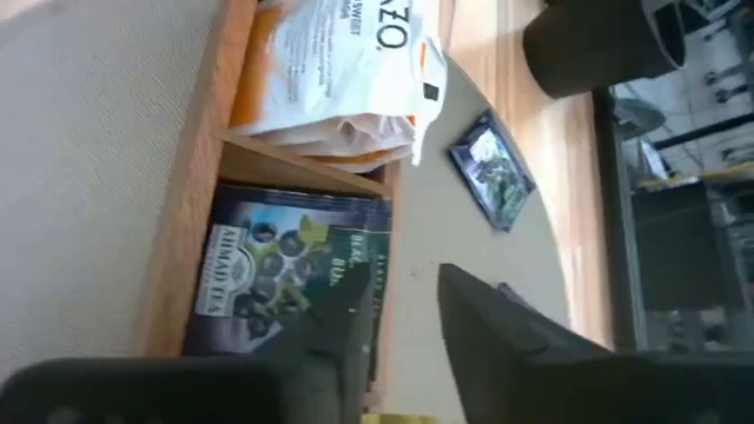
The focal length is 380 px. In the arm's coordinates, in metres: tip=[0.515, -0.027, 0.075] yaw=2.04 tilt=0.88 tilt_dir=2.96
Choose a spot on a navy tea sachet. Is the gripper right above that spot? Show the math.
Navy tea sachet: at (295, 283)
Spot straight below the gripper: (289, 299)
Offset right in the picture ≈ -0.014 m
Offset up in the picture ≈ 0.003 m
Picture right, in the arm's axes = (cos(yaw), sin(yaw)) = (cos(2.04), sin(2.04)) = (-0.452, 0.892)
Picture up, in the arm's axes = (-sin(yaw), cos(yaw)) = (-0.892, -0.452)
Move = offset right × picture right + offset up × picture up = -0.014 × (-0.452, 0.892) + 0.003 × (-0.892, -0.452) = (0.004, -0.014) m
Target = tip + move = (0.515, -0.027) + (0.004, -0.014) = (0.519, -0.041) m
Distance to move = √(0.004² + (-0.014)²) = 0.015 m
Lined up (within 0.02 m)? 0.015 < 0.02, so yes
